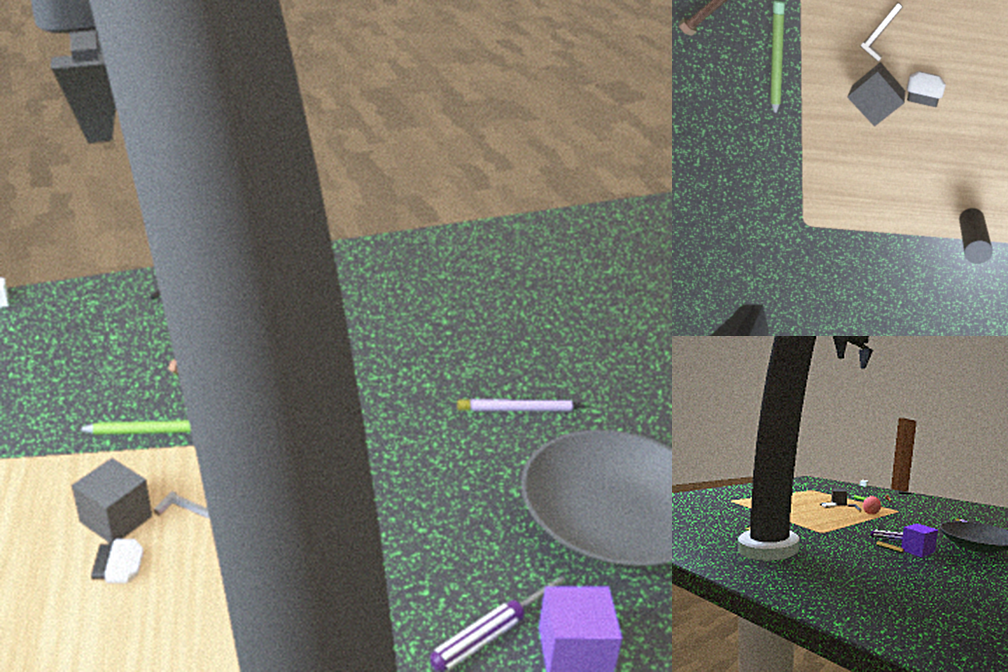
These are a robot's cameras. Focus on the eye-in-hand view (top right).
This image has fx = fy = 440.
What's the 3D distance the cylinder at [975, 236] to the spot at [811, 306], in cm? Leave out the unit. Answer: 25.3
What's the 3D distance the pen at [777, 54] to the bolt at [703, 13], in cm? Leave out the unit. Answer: 6.9
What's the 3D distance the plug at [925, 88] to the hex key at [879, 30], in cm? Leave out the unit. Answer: 6.9
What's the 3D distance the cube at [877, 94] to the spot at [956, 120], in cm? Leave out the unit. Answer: 9.4
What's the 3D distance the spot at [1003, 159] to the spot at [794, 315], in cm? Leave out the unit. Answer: 34.2
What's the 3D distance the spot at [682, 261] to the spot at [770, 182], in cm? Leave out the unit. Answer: 16.3
